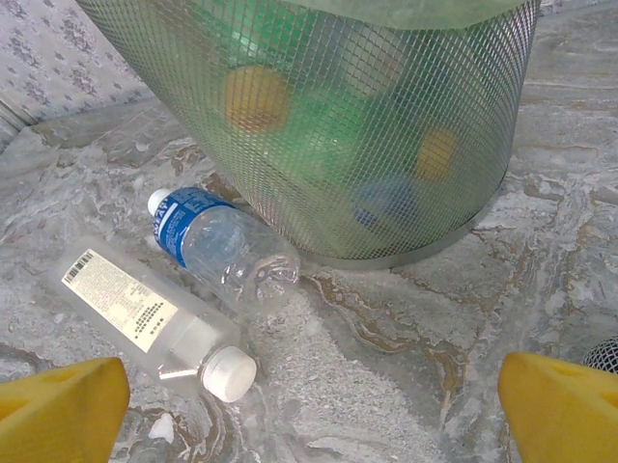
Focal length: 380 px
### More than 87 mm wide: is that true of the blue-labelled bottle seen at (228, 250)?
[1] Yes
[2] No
2

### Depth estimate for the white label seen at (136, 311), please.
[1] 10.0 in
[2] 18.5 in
1

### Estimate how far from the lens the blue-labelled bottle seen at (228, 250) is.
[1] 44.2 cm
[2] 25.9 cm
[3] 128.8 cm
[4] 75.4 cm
2

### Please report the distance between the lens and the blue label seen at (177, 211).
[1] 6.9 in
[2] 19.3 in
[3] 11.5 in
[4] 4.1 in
3

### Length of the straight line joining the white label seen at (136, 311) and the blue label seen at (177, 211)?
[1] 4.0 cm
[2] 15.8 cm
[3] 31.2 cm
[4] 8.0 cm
4

